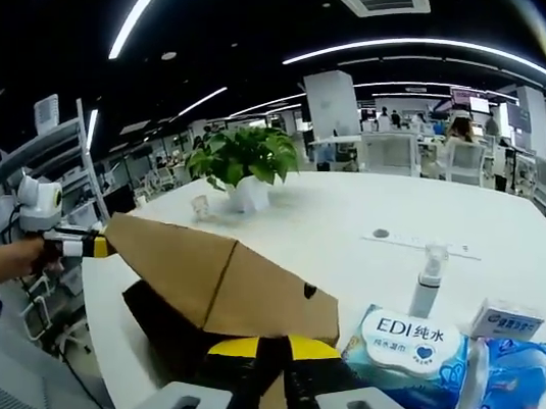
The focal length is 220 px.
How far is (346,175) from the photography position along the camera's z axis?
0.999 metres

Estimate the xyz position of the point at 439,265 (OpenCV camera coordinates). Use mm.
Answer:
(179, 58, 174)

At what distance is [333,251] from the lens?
432 mm

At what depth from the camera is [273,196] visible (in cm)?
88.3

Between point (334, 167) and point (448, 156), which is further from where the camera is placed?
point (334, 167)

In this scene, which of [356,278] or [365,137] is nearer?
[356,278]

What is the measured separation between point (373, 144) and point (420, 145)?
3.969 feet

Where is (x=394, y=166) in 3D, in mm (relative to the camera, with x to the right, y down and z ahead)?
(1041, -357, 1641)

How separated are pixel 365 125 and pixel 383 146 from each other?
152.93 inches

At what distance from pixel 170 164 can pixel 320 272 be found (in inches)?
244.49

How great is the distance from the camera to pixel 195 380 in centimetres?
5.3

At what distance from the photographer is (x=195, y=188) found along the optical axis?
4.898 ft

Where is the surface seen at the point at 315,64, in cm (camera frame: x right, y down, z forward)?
(102.5, -349.9, 444.6)

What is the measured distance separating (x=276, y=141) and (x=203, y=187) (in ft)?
3.027

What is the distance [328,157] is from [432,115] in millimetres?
3783

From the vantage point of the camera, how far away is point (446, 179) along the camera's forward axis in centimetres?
172.6

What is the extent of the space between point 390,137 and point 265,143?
55.47 inches

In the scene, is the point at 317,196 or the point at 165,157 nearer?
the point at 317,196

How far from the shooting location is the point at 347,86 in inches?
193.15

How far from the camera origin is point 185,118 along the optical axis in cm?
581.2

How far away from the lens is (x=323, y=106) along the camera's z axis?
516.4 centimetres

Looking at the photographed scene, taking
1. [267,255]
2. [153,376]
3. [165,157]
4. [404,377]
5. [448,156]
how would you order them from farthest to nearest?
[165,157]
[448,156]
[267,255]
[153,376]
[404,377]

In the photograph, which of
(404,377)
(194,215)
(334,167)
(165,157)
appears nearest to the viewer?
(404,377)
